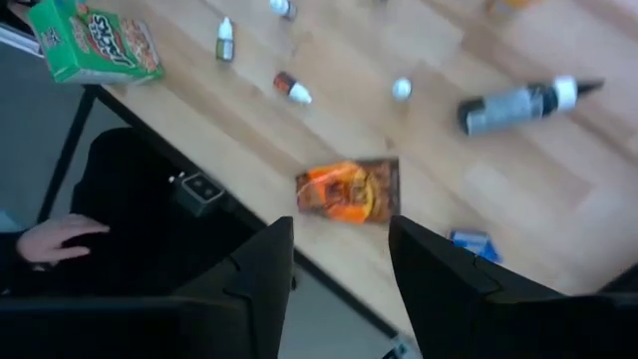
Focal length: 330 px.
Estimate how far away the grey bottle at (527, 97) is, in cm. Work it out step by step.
Actual size ≈ 3.2 cm
Opposite edges: (525, 85), (533, 118)
Apparent size = sqrt((533 - 525)^2 + (118 - 85)^2) = 34 px
Distance from the camera = focal length * actual size / apparent size = 330 * 3.2 / 34 = 31.1 cm
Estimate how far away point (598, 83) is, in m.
0.30
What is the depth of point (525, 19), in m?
0.31
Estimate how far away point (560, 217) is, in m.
0.34
